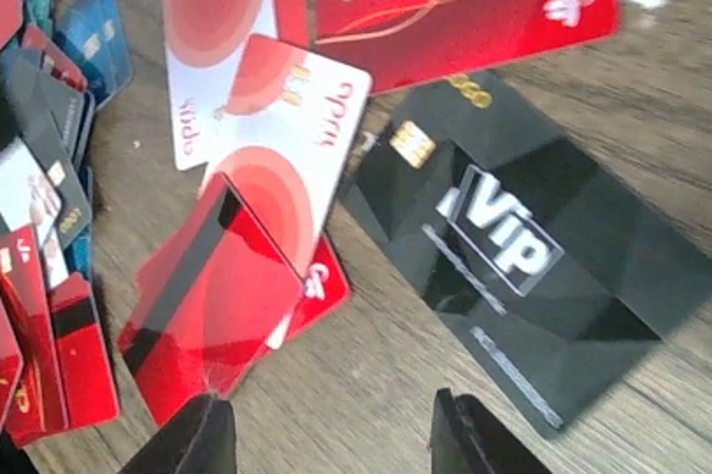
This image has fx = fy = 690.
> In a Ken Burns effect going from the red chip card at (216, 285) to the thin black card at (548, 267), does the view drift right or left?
right
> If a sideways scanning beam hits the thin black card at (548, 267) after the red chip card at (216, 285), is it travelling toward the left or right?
right
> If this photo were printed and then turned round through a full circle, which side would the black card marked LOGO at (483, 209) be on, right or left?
right
